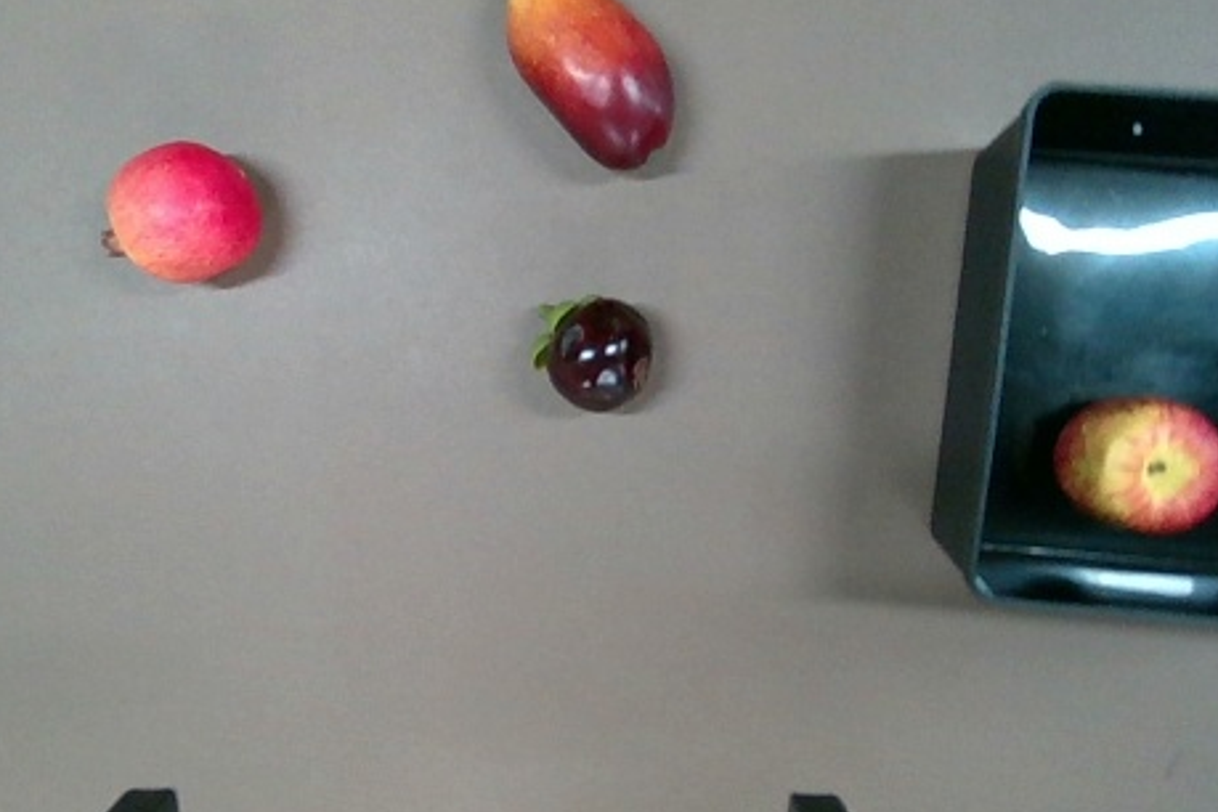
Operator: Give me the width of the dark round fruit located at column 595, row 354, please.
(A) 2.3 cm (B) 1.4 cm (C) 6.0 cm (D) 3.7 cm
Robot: C
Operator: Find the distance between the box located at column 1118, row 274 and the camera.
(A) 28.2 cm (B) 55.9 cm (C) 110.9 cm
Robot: B
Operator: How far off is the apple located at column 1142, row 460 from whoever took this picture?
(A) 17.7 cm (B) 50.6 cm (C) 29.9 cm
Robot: B
